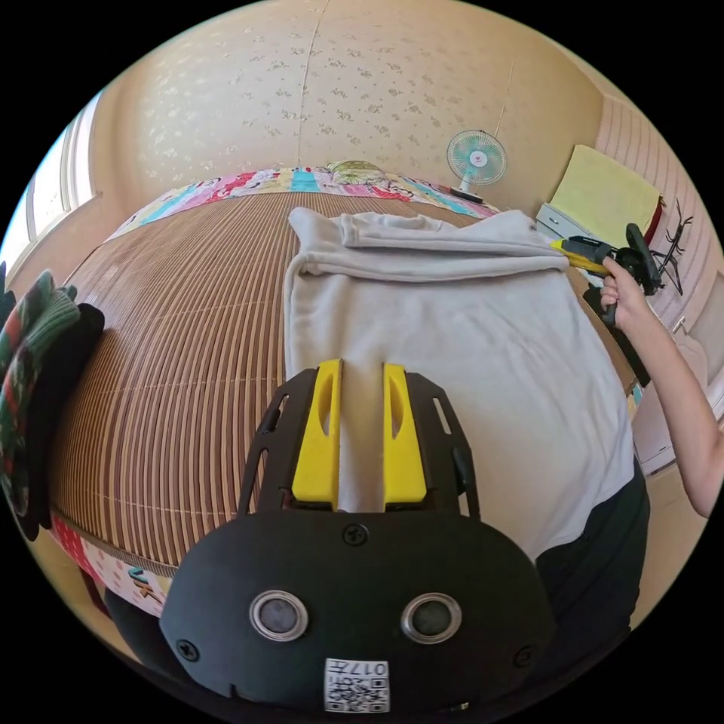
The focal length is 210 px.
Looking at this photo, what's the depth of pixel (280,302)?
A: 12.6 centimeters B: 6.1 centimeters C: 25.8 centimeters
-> C
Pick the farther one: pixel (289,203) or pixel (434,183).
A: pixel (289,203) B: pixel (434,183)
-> B
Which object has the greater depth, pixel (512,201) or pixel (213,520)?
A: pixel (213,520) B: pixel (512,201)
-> B
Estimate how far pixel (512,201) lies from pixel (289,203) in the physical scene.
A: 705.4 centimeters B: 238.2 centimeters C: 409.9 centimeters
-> B
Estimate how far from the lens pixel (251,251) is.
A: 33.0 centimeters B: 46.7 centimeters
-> A
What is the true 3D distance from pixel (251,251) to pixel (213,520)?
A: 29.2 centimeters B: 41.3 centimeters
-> B
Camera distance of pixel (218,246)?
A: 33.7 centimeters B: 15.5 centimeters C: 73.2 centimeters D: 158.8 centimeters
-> A
